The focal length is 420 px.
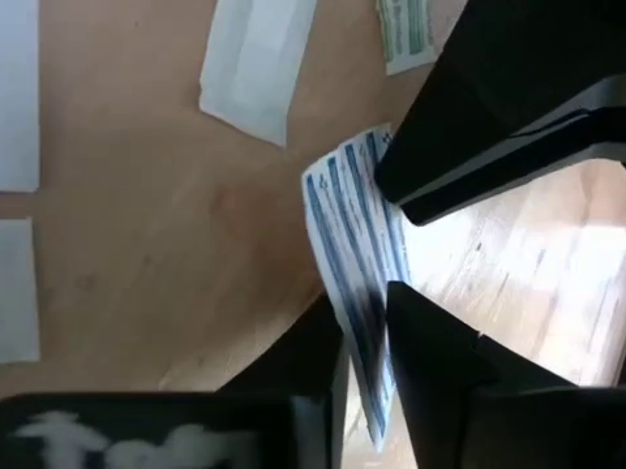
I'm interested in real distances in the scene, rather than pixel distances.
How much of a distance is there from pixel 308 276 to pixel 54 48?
0.215 feet

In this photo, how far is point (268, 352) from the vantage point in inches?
2.71

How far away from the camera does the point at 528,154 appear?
0.338 feet

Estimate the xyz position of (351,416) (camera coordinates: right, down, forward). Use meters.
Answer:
(0.011, 0.052, 0.122)

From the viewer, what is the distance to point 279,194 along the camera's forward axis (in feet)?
0.309

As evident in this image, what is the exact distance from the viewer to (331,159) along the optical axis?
0.322 feet

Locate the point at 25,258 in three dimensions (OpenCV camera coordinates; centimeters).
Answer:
(-4.3, 0.4, 6.5)

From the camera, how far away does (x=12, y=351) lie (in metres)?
0.066

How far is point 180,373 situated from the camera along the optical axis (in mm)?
85

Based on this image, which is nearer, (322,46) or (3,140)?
(3,140)

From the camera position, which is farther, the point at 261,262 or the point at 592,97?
the point at 261,262

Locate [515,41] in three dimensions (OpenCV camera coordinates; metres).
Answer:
(0.039, -0.037, 0.078)

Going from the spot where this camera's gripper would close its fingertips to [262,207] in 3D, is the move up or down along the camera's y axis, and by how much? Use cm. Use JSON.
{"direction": "up", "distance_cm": 2.3}

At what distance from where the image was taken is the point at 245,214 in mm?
89

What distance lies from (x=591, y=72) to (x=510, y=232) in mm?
116

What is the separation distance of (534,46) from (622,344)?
1.317 ft

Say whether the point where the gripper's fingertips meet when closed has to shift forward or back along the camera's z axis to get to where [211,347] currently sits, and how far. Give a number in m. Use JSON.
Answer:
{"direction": "back", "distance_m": 0.020}

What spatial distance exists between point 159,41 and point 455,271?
0.389 ft

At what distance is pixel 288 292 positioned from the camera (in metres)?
0.100

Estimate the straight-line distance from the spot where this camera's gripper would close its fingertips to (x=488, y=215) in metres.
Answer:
0.077

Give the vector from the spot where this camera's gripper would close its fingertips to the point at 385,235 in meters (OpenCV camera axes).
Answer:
(0.002, -0.018, 0.003)

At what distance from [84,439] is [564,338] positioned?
27.4cm

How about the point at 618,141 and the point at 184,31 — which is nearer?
the point at 184,31

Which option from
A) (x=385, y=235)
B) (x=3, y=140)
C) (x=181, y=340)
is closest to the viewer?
(x=3, y=140)

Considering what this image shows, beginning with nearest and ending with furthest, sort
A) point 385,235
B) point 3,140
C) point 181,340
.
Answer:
point 3,140
point 181,340
point 385,235

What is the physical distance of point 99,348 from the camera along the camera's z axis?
7.4 centimetres
